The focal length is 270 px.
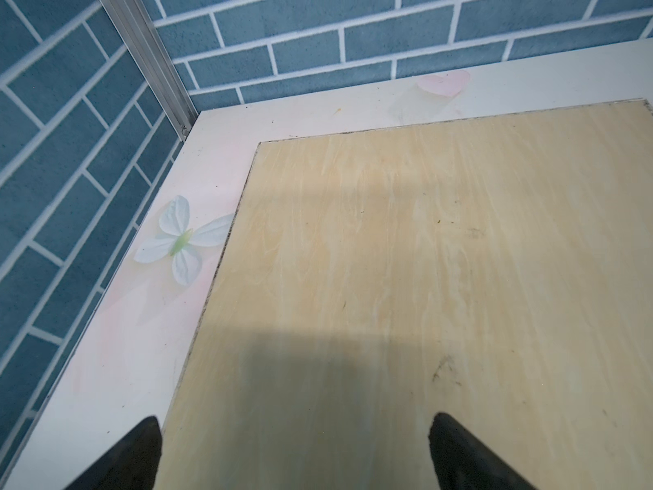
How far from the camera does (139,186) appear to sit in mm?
341

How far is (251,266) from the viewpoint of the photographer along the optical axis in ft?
0.67

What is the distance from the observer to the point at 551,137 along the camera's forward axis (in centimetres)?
23.4

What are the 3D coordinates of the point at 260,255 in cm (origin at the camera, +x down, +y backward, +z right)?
(0.9, -20.9, -5.3)

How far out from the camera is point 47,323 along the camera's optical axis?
230mm

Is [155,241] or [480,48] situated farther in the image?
[480,48]

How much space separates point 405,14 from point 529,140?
19.9cm

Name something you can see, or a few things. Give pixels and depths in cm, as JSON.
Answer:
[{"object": "plywood board", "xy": [421, 254], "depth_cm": 18.9}]

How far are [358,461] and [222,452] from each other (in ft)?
0.24

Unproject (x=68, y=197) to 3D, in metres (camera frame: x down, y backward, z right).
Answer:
(-0.046, -0.256, -0.266)

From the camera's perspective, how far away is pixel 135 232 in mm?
331

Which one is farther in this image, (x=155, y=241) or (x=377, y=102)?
(x=377, y=102)

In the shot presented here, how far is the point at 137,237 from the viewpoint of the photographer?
266 millimetres

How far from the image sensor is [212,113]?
37.9 cm

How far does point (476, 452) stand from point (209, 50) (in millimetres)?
454

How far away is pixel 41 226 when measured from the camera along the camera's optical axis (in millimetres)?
231

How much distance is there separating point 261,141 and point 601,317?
0.946ft

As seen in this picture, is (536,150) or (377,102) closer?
(536,150)
